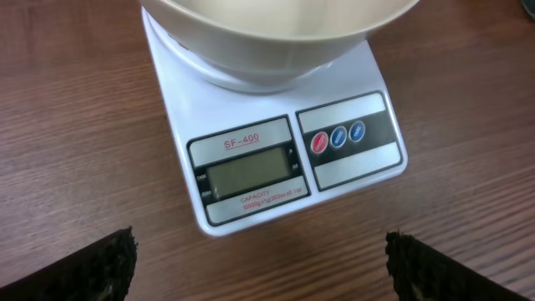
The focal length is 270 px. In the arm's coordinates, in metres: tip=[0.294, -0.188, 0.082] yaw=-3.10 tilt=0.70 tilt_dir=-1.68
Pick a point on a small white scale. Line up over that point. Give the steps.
Small white scale: pixel (281, 150)
Where the gripper would land: (248, 232)
Offset right in the picture: about 0.018 m
Offset up in the picture: about 0.052 m
Picture right, in the arm's axes = (cos(yaw), sin(yaw)) = (cos(-3.10), sin(-3.10)) = (-0.999, -0.042)
Picture up, in the arm's axes = (-sin(yaw), cos(yaw)) = (0.042, -0.999)
Move = offset right * picture right + offset up * picture up = 0.018 * (-0.999, -0.042) + 0.052 * (0.042, -0.999) = (-0.016, -0.053) m
Target = tip + move = (0.294, -0.188) + (-0.016, -0.053) = (0.278, -0.241) m
Length of the move = sqrt((-0.016)^2 + (-0.053)^2) = 0.055 m
Lined up already (within 0.02 m)? 0.055 >= 0.02, so no
